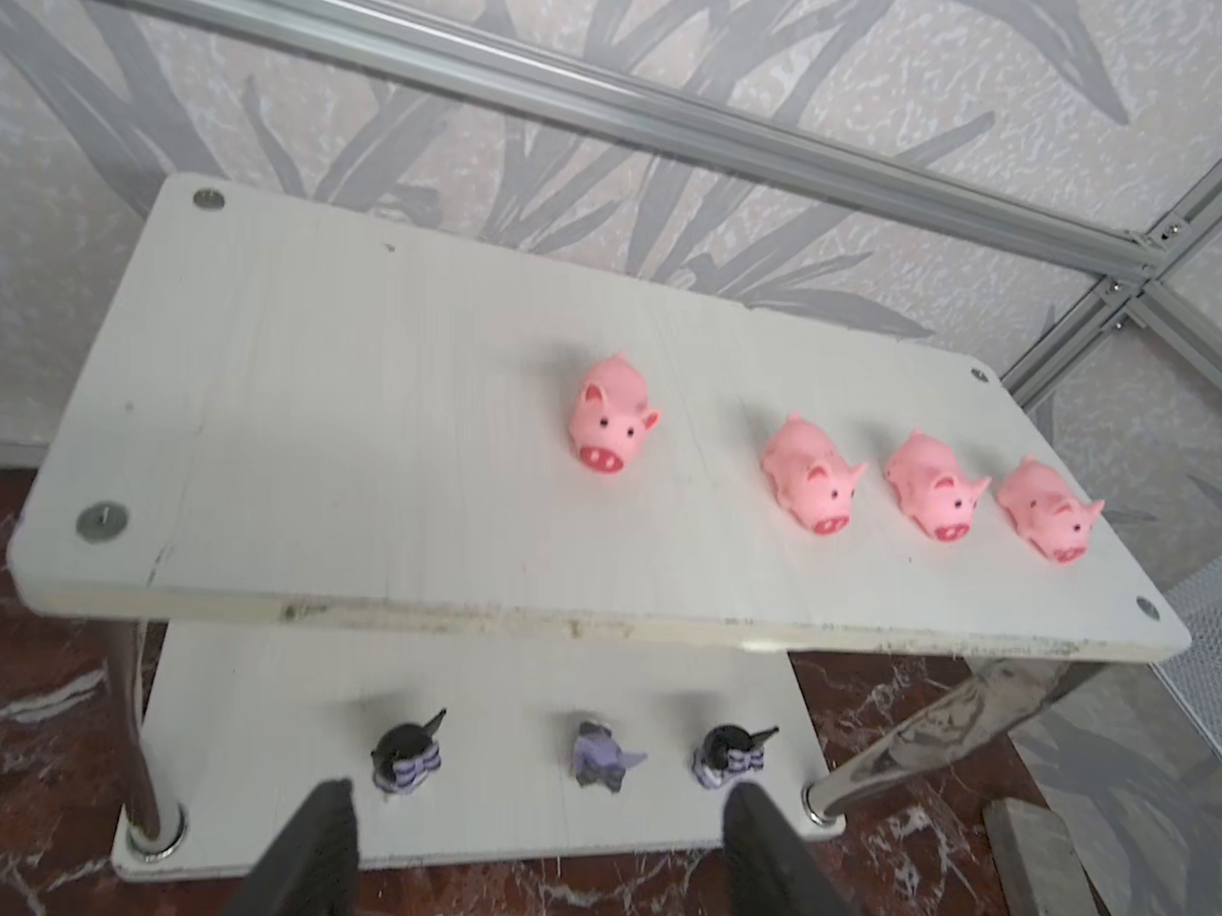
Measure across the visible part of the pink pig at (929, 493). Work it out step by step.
Actual size: about 3.2 cm
Opposite edges: (912, 518), (955, 458)
Apparent size = sqrt((955 - 912)^2 + (518 - 458)^2) = 74 px
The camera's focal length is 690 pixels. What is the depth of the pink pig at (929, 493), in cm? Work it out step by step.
Distance = focal length * actual size / apparent size = 690 * 3.2 / 74 = 29.8 cm
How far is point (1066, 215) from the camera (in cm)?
63.2
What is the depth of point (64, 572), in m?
0.186
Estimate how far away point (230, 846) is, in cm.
39.6
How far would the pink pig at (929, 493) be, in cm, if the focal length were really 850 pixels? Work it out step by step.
Distance = focal length * actual size / apparent size = 850 * 3.2 / 74 = 36.8 cm
